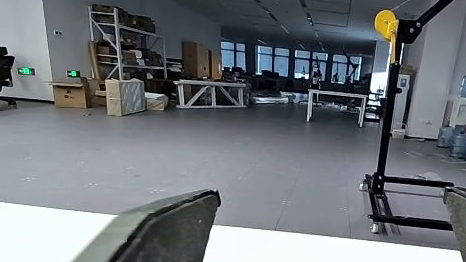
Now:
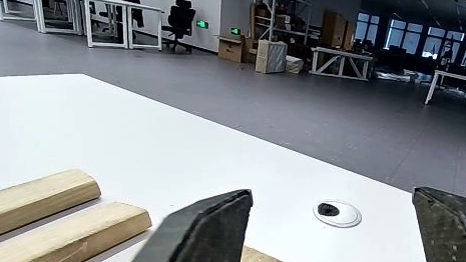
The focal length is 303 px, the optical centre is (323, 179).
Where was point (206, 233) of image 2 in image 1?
on the gripper
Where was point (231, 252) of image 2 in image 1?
on the gripper
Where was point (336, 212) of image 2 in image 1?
out of view
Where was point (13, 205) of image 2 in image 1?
out of view
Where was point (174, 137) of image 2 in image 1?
out of view
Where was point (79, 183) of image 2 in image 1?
out of view
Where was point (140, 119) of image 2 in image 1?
out of view
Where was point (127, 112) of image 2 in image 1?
out of view
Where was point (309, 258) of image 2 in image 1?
out of view
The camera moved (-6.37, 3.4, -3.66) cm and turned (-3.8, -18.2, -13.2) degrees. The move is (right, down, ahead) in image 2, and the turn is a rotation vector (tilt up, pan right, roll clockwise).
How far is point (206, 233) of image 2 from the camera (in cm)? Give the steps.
In image 1: it moves with the camera, so can't triangulate
Estimated depth ≈ 7.1 cm
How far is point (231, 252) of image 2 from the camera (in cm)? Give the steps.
In image 1: it moves with the camera, so can't triangulate
Estimated depth ≈ 8.6 cm
